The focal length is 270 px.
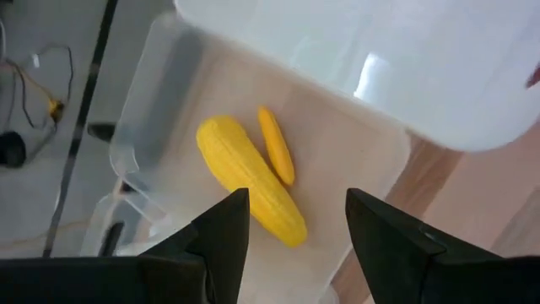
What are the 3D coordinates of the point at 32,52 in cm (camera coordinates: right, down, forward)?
(-155.8, -66.0, 175.6)

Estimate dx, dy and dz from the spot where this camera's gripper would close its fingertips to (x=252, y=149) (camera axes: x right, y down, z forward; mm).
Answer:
(-26, -23, 106)

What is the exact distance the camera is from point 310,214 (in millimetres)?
224

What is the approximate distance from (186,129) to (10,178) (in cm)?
251.3

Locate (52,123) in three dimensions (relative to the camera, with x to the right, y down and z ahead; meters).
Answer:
(-1.414, -0.198, 1.738)

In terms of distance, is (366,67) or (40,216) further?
(40,216)

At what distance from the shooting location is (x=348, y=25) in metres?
0.202

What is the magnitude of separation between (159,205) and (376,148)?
0.172m

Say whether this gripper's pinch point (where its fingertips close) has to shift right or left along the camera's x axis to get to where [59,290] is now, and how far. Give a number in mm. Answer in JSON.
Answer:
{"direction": "left", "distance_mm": 39}

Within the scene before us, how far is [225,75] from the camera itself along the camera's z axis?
24.4cm

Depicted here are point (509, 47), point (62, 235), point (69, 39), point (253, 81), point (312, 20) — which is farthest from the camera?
point (62, 235)

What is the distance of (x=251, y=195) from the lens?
0.204 m

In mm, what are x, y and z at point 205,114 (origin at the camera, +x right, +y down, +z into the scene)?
(-63, -37, 255)

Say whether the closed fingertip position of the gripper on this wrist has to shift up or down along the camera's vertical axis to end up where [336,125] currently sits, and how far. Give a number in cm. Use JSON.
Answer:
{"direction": "up", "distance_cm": 4.2}

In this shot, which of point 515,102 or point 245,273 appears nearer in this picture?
point 515,102

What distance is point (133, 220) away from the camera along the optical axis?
0.221 metres

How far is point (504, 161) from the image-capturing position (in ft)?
0.572

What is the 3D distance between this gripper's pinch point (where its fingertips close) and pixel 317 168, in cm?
11.3

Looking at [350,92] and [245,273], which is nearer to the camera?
[350,92]

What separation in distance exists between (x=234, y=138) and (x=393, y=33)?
13.7cm

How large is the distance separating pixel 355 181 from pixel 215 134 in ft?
0.373

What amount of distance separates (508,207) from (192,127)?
252mm

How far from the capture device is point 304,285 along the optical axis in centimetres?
23.0

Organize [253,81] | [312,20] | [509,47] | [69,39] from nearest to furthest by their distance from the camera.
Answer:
[509,47] → [312,20] → [253,81] → [69,39]

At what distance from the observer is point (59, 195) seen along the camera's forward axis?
1777 mm

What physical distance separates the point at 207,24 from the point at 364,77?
0.377ft

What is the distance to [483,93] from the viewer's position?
0.173 metres
